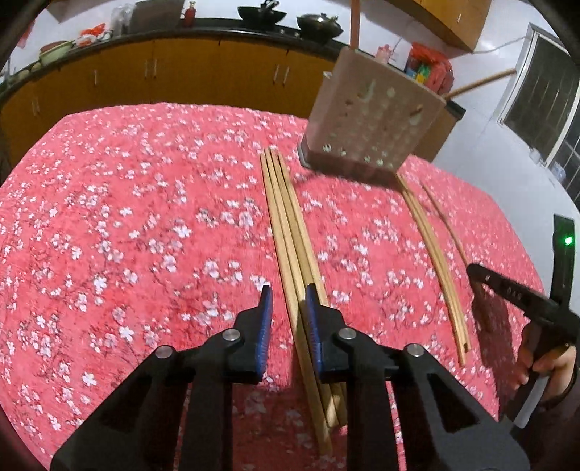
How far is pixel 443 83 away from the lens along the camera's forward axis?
1.252 meters

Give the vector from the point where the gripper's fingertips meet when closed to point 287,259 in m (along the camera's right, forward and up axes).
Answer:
(-0.001, 0.028, 0.018)

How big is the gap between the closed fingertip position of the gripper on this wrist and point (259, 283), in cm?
2.4

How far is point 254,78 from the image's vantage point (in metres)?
1.029

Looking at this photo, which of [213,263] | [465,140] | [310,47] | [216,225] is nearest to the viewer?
[213,263]

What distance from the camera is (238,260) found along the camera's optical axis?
15.0cm

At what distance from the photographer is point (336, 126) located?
0.687ft

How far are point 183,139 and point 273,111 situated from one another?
1193 millimetres

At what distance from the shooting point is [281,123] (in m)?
0.308

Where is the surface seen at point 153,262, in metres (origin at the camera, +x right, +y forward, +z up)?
(-0.091, 0.129, -0.018)

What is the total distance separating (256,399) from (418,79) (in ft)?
7.367

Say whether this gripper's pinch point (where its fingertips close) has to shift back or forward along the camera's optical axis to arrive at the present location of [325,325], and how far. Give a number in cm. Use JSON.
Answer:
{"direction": "back", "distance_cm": 4.5}

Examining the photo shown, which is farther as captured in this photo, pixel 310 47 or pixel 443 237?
pixel 310 47

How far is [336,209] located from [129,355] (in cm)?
20.7

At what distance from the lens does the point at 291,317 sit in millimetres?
132

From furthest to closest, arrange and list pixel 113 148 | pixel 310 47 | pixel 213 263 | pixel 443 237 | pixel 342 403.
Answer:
pixel 310 47 > pixel 443 237 > pixel 113 148 > pixel 213 263 > pixel 342 403

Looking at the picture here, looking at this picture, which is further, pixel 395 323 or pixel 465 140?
pixel 465 140

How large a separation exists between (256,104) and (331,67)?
0.504 m

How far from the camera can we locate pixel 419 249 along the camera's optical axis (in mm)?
213

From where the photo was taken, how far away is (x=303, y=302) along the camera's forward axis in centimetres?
13.9

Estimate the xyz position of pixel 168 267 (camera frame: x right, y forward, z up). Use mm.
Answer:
(-80, 131, -21)

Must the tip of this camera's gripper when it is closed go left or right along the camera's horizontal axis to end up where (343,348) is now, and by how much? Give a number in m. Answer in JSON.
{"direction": "right", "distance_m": 0.020}

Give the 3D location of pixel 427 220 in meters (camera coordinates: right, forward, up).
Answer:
(0.186, 0.259, 0.020)

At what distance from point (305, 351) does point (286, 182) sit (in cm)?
15.3

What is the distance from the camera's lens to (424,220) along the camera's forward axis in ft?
0.821

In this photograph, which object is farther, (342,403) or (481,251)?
(481,251)

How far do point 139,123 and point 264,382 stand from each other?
0.328m
